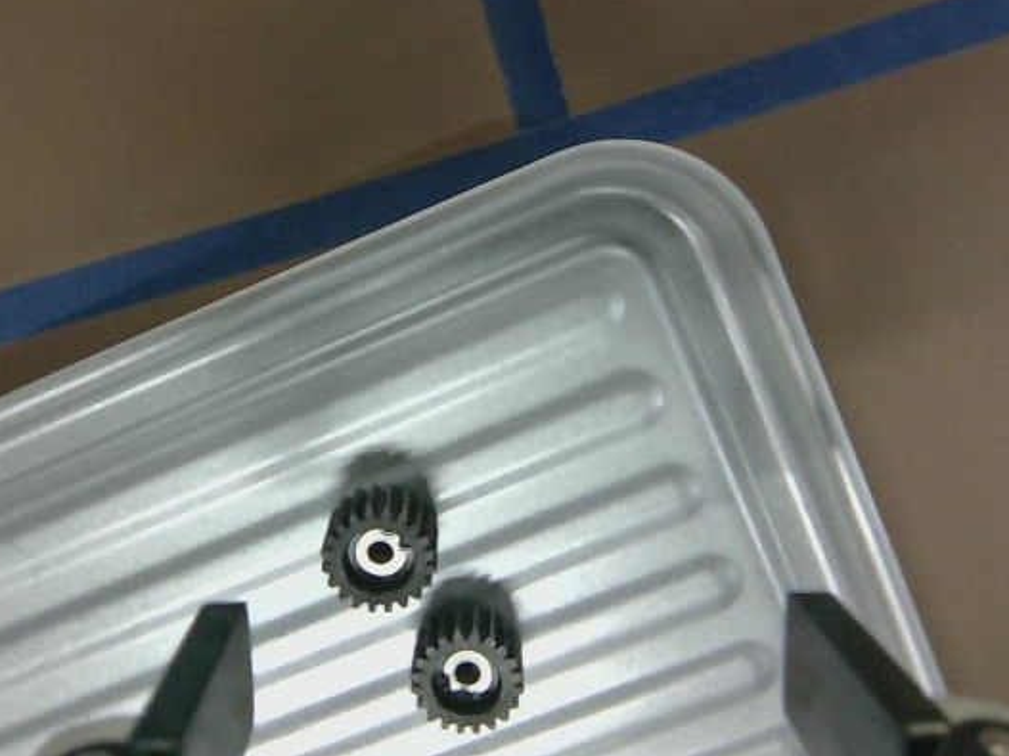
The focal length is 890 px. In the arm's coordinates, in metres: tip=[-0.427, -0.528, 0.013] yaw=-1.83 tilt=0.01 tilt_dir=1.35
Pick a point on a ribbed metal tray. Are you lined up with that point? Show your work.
Ribbed metal tray: pixel (577, 337)
Spot straight below the gripper: (506, 580)
Offset right in the picture ≈ 0.014 m
Offset up in the picture ≈ 0.048 m
Picture right, in the arm's axes = (cos(yaw), sin(yaw)) = (cos(-1.83), sin(-1.83)) = (-0.256, -0.967)
Picture up, in the arm's axes = (-sin(yaw), cos(yaw)) = (0.967, -0.256)
Move = offset right × picture right + offset up × picture up = 0.014 × (-0.256, -0.967) + 0.048 × (0.967, -0.256) = (0.043, -0.026) m
Target = tip + move = (-0.427, -0.528) + (0.043, -0.026) = (-0.384, -0.554) m
Distance to move = √(0.043² + (-0.026)²) = 0.050 m
Lined up (within 0.02 m)? 0.050 ≥ 0.02, so no
